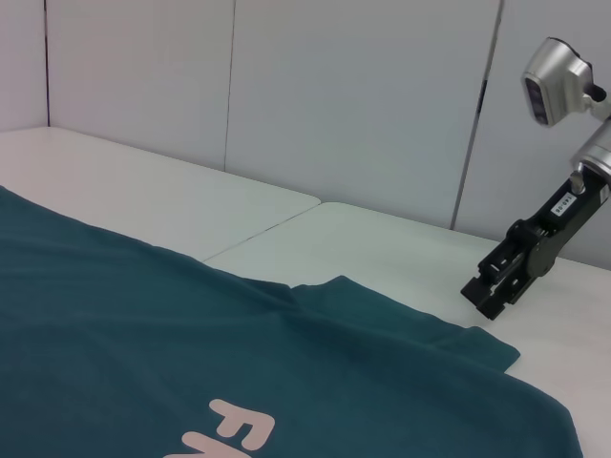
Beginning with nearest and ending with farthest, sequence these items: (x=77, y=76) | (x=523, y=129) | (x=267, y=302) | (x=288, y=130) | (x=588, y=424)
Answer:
1. (x=588, y=424)
2. (x=267, y=302)
3. (x=523, y=129)
4. (x=288, y=130)
5. (x=77, y=76)

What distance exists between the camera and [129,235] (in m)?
0.660

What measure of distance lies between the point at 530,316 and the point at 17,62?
920 millimetres

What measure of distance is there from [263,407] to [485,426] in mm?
152

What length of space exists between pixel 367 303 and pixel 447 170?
0.322m

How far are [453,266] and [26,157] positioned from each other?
2.149ft

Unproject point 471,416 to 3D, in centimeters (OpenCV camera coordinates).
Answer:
(12.0, 12.8, 40.9)

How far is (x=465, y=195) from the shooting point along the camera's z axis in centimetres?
80.7

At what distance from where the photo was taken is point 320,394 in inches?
16.38

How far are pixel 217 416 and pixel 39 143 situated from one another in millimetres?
769

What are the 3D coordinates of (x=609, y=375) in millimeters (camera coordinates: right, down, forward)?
(264, 121, 499)

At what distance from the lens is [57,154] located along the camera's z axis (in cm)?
94.6

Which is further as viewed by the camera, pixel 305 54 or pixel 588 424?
pixel 305 54

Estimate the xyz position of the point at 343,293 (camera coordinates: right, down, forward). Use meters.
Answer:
(0.044, 0.060, 0.578)

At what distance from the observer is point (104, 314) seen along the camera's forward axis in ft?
1.592

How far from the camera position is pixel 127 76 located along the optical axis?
3.309 feet

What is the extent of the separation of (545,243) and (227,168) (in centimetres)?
57.0

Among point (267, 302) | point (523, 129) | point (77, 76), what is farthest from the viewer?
point (77, 76)

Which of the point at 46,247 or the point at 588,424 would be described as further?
the point at 46,247

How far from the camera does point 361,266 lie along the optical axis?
0.659 metres

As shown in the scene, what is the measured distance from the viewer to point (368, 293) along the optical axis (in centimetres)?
58.5

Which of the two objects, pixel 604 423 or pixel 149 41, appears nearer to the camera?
pixel 604 423

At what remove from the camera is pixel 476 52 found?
2.456ft
